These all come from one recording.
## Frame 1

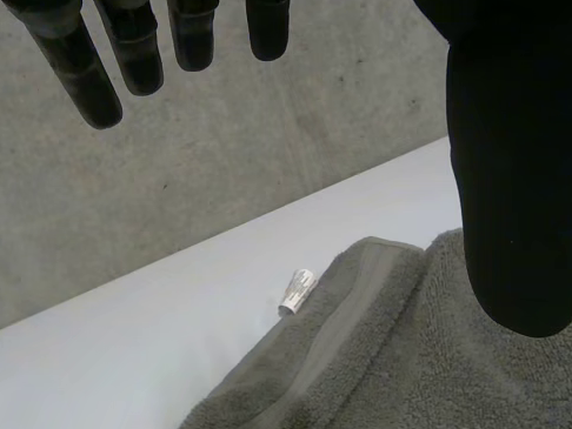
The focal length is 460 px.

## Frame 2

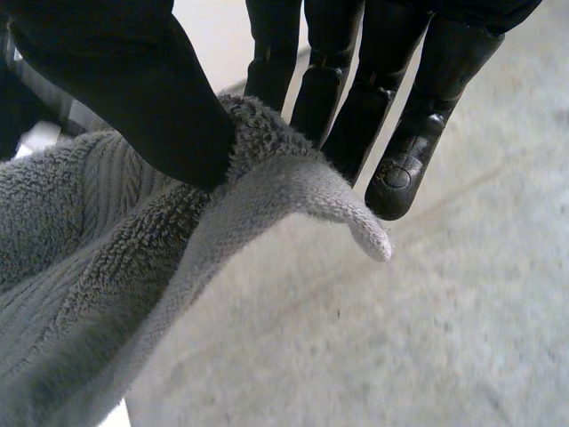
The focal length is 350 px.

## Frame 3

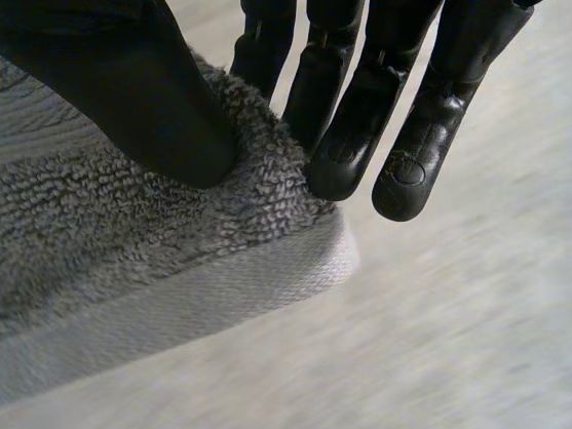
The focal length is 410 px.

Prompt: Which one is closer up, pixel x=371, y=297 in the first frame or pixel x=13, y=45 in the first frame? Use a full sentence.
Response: Between pixel x=371, y=297 in the first frame and pixel x=13, y=45 in the first frame, the one that comes first in depth is pixel x=371, y=297 in the first frame.

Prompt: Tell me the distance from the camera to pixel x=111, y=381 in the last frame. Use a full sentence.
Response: The estimated depth of pixel x=111, y=381 in the last frame from the camera is 51.5 centimeters.

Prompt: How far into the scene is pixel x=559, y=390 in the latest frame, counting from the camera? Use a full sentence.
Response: The distance between the lens and pixel x=559, y=390 in the latest frame is 68.2 centimeters.

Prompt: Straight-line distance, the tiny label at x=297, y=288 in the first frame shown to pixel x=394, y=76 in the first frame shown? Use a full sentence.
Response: distance from the tiny label at x=297, y=288 in the first frame shown to pixel x=394, y=76 in the first frame shown is roughly 45.2 centimeters

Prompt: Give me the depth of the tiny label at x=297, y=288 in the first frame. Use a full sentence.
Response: The distance between the camera and the tiny label at x=297, y=288 in the first frame comes out to 44.1 centimeters.

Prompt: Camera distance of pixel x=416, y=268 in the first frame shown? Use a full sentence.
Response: From where the picture was taken, pixel x=416, y=268 in the first frame shown is about 39.1 centimeters away.

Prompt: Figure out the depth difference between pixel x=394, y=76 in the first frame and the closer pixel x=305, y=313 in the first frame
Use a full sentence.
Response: Seen from the camera, pixel x=394, y=76 in the first frame lies further off than pixel x=305, y=313 in the first frame by about 34.5 centimeters.

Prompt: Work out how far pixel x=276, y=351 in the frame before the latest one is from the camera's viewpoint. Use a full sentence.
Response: Looking through the camera, pixel x=276, y=351 in the frame before the latest one is about 63.8 centimeters away.

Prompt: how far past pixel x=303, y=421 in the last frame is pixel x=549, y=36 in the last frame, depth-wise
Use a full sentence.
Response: The camera's distance to pixel x=549, y=36 in the last frame is greater than its distance to pixel x=303, y=421 in the last frame by 15.1 centimeters.

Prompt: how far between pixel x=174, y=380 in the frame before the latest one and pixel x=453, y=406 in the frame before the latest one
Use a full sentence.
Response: The estimated distance from pixel x=453, y=406 in the frame before the latest one to pixel x=174, y=380 in the frame before the latest one is 48.3 centimeters.

